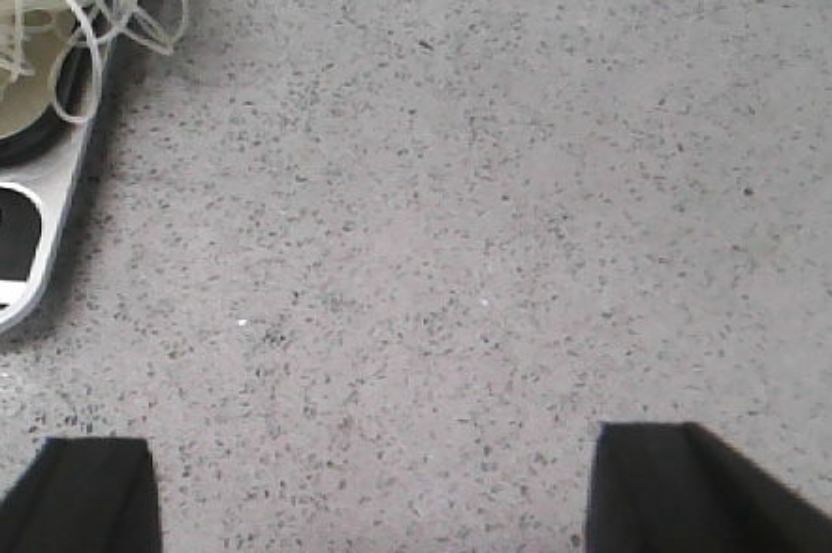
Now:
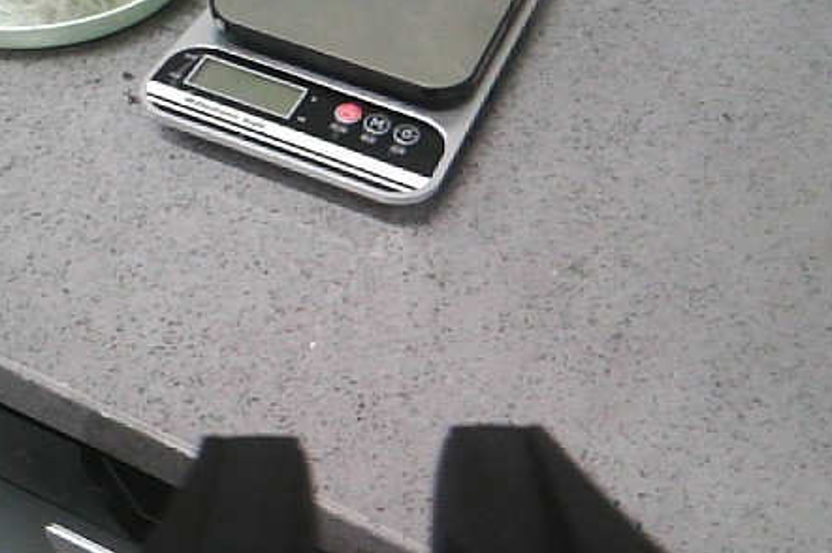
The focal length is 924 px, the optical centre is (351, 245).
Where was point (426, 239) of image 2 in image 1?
[55, 362]
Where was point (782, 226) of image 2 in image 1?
[519, 184]
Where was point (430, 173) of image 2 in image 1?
[25, 274]
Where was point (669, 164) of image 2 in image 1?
[365, 137]
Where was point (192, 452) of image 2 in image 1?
out of view
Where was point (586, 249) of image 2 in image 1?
[281, 300]
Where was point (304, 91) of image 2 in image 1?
out of view
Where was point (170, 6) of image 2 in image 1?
out of view
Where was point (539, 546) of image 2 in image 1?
on the gripper
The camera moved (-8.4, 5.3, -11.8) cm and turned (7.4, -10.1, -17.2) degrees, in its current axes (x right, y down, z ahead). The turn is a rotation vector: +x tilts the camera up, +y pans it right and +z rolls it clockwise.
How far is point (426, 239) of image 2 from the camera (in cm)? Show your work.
In image 1: (55, 362)
Lens distortion: small
Without the rotation = (55, 362) rotated by (-7.4, 10.1, 17.2) degrees = (183, 409)
Shift in x = 183 - 426 = -243 px
Pixels from centre = 183 - 351 = -168 px
Depth = (focal length * move right - pixels from centre * move ahead) / shift = (924 * (-8.4) - (-168) * (-11.8)) / (-243) = (-7761.6 - 1982.4) / (-243) = -9744 / (-243) = 40.1 cm
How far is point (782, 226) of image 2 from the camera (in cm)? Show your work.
In image 1: (519, 184)
Lens distortion: small
Without the rotation = (519, 184) rotated by (-7.4, 10.1, 17.2) degrees = (686, 383)
Shift in y = 383 - 226 = 157 px
Pixels from centre = 383 - 245 = 138 px
Depth = (focal length * move down - pixels from centre * move ahead) / shift = (924 * 5.3 - 138 * (-11.8)) / 157 = (4897.2 - (-1628.4)) / 157 = 6525.6 / 157 = 41.6 cm
